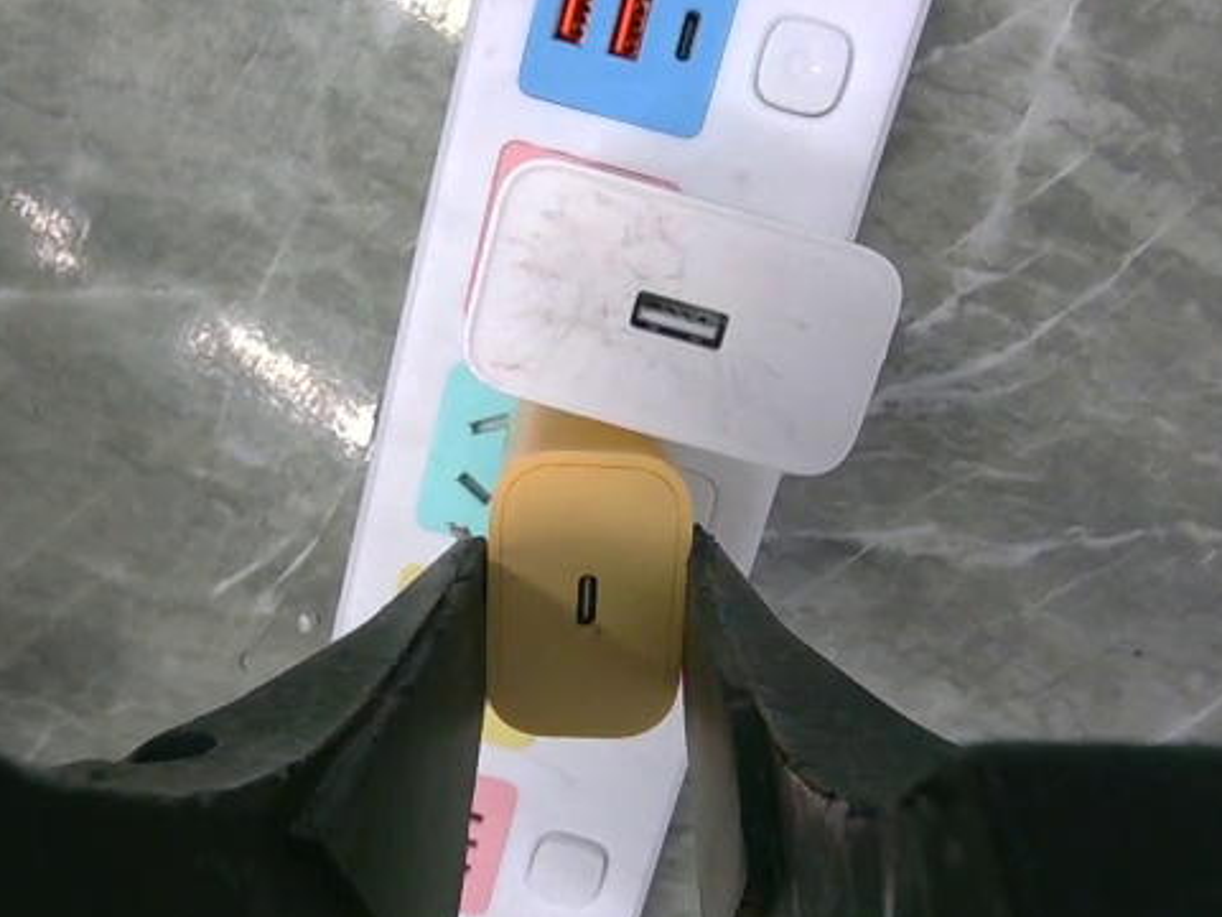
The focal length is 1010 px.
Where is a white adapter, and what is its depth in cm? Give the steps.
Location: (642, 306)
Opposite edges: (478, 261), (878, 373)
Apparent size = √((878 - 478)² + (373 - 261)²) = 415 px
Real size ≈ 5.4 cm
Distance from the camera = focal length · real size / apparent size = 1010 · 5.4 / 415 = 13.1 cm
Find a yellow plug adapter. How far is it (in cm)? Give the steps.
Location: (591, 523)
Opposite edges: (571, 735), (601, 423)
Apparent size = √((601 - 571)² + (735 - 423)²) = 313 px
Real size ≈ 4.4 cm
Distance from the camera = focal length · real size / apparent size = 1010 · 4.4 / 313 = 14.2 cm
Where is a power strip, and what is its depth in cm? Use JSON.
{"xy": [698, 14], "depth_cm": 17.4}
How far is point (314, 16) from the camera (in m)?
0.206
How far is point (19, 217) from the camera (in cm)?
21.8
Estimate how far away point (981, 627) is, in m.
0.229
